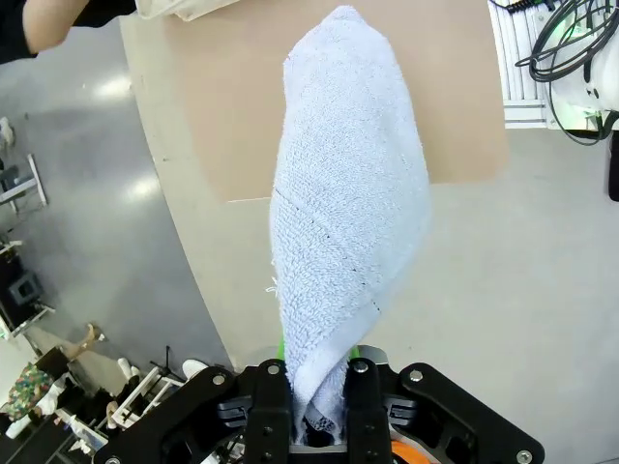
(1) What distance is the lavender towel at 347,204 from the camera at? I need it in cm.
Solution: about 13 centimeters
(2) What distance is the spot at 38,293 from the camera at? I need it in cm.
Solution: about 367 centimeters
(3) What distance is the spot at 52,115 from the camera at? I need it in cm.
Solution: about 209 centimeters
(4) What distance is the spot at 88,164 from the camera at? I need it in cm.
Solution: about 216 centimeters
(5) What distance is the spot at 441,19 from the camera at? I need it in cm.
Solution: about 44 centimeters
